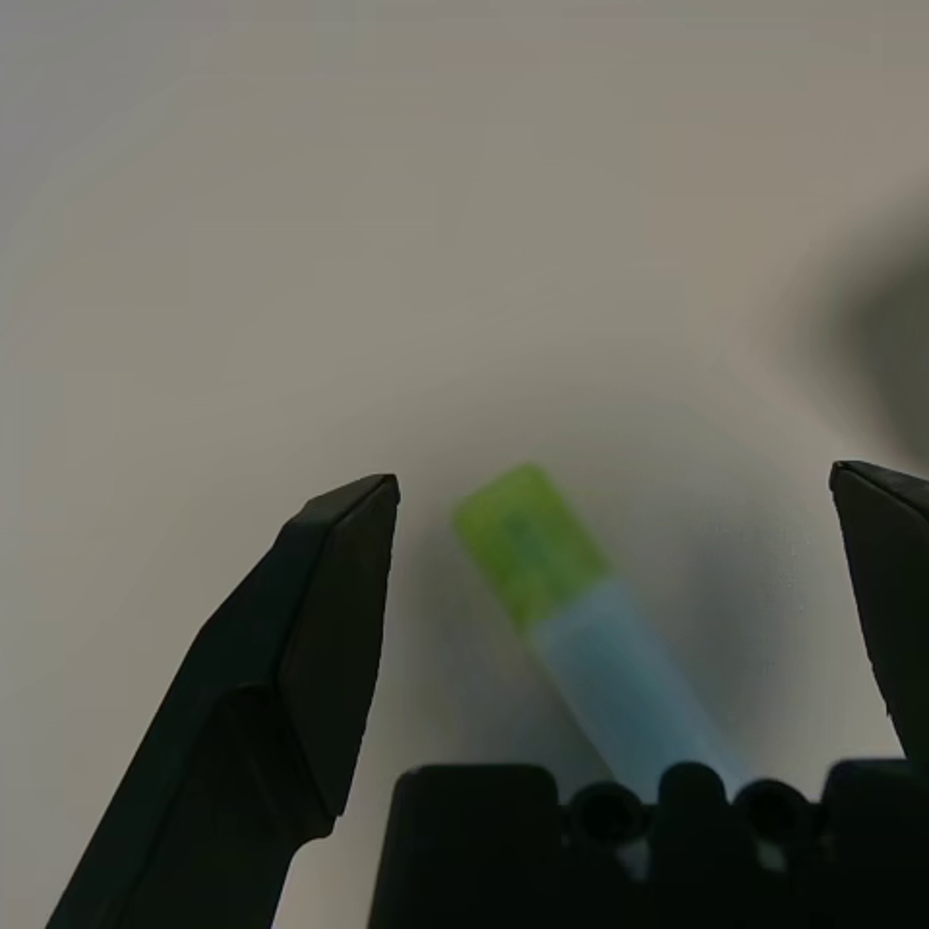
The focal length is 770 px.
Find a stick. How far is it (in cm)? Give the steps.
Location: (610, 668)
Edge pixels: (546, 676), (641, 616)
Span in pixels = √((641 - 546)² + (676 - 616)²) = 112 px
Real span ≈ 2.6 cm
Depth = focal length × real span / span in pixels = 770 × 2.6 / 112 = 17.9 cm
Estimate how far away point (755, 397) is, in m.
0.203
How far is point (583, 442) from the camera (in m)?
0.201
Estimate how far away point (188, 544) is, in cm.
19.8
